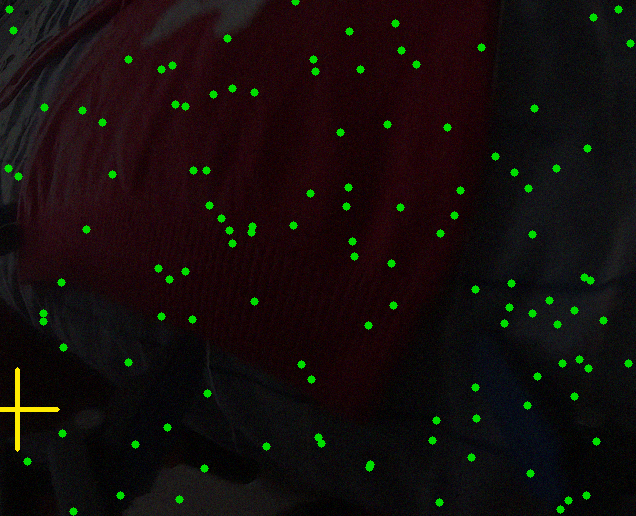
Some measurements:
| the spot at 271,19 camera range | 18.2 centimetres |
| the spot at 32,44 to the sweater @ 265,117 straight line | 74.7 centimetres |
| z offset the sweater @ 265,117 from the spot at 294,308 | 2.4 centimetres |
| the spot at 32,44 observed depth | 55.1 centimetres |
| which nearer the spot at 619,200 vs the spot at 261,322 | the spot at 619,200 |
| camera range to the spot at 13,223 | 24.4 centimetres |
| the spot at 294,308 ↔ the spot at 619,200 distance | 10.7 centimetres |
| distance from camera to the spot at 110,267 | 17.4 centimetres |
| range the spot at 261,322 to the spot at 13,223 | 24.5 centimetres |
